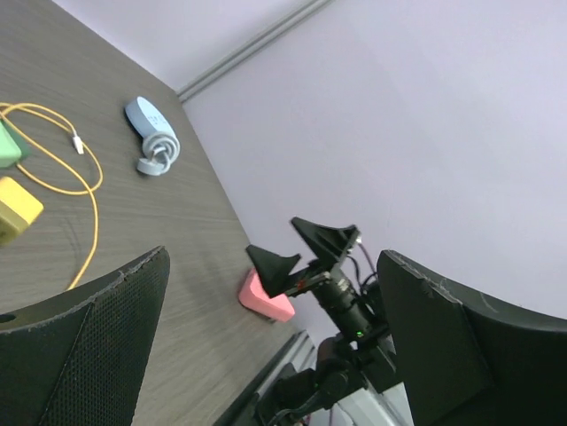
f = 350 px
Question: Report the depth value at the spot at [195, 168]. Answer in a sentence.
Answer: From the lens, the spot at [195, 168] is about 0.769 meters away.

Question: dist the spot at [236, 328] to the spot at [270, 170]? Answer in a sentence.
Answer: The 3D distance between the spot at [236, 328] and the spot at [270, 170] comes to 0.470 meters.

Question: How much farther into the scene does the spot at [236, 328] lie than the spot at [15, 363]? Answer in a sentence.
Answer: The depth gap between the spot at [15, 363] and the farther spot at [236, 328] is 0.492 meters.

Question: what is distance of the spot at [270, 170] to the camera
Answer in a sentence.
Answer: Along the camera's viewing axis, the spot at [270, 170] is 0.917 meters out.

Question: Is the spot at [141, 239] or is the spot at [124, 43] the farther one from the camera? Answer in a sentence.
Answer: From the camera's viewpoint, the farther of the spot at [141, 239] and the spot at [124, 43] is the spot at [124, 43].

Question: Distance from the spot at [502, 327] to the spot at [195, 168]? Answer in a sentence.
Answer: The 3D distance between the spot at [195, 168] and the spot at [502, 327] comes to 0.750 meters.

